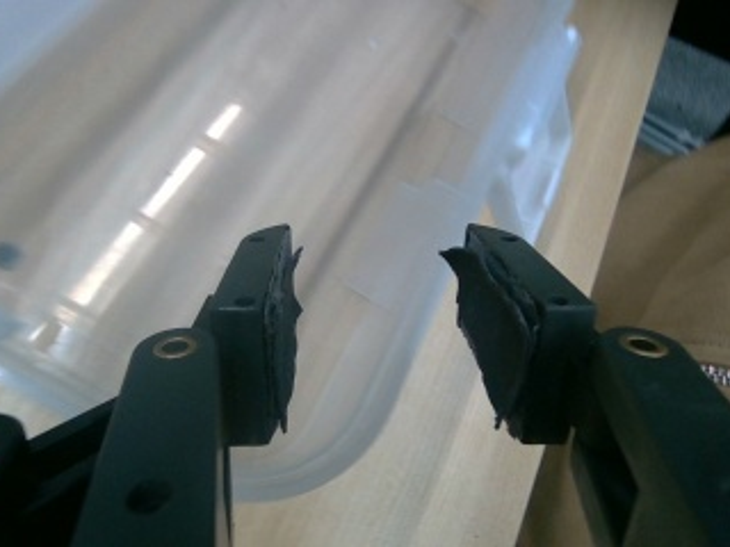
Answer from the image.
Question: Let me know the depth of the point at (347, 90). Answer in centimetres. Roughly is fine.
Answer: about 28 cm

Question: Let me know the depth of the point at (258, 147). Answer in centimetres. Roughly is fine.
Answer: about 25 cm

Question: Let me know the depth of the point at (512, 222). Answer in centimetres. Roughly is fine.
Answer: about 18 cm

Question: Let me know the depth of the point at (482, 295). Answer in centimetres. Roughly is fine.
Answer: about 10 cm

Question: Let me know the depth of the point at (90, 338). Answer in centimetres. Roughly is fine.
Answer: about 20 cm

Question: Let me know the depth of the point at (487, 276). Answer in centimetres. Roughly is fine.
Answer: about 10 cm

